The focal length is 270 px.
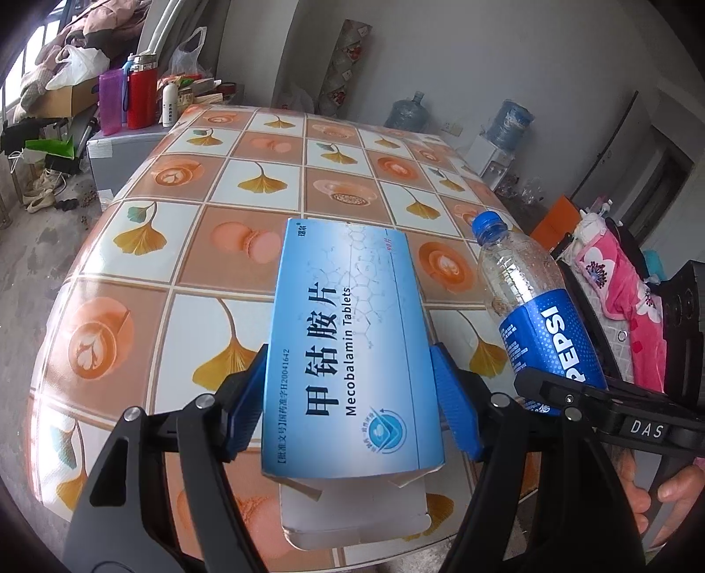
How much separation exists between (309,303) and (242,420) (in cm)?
5.6

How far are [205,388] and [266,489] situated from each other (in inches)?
2.65

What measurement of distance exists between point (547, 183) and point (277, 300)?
302.6 cm

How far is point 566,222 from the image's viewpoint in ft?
4.199

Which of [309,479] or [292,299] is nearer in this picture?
[309,479]

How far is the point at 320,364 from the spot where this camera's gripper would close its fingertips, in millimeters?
35

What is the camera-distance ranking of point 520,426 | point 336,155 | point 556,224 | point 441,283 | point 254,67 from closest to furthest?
point 520,426
point 441,283
point 336,155
point 254,67
point 556,224

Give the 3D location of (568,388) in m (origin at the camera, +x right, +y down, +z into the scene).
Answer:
(0.118, 0.060, 0.105)

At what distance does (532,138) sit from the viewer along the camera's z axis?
1.751 m

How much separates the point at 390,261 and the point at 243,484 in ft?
0.482

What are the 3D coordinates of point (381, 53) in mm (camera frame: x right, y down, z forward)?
(174, -1428, 1256)

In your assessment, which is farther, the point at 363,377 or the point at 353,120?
the point at 353,120

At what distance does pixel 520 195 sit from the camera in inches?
84.80

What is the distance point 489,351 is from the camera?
218 mm

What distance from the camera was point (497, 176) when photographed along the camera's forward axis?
185.9 cm

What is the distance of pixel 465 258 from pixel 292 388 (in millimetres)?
265

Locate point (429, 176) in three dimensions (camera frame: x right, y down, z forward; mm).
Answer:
(127, -175, 420)

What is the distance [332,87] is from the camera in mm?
1291

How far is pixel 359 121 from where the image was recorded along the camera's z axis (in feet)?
5.398

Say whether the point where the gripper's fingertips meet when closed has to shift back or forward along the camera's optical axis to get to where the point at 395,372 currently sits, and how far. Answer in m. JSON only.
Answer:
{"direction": "back", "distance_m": 0.027}

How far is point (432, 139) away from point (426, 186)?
0.361 meters

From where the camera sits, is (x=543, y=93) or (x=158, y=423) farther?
(x=543, y=93)

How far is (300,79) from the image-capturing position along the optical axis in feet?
4.214

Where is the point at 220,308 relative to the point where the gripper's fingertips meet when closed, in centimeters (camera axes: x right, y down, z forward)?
(-9.1, -1.5, 3.6)

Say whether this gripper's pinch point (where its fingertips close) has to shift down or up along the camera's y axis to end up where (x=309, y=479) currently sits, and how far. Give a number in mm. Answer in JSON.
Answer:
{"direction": "down", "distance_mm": 32}

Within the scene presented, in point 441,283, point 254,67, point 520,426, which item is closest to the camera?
point 520,426

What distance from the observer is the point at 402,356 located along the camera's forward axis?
4.29 inches
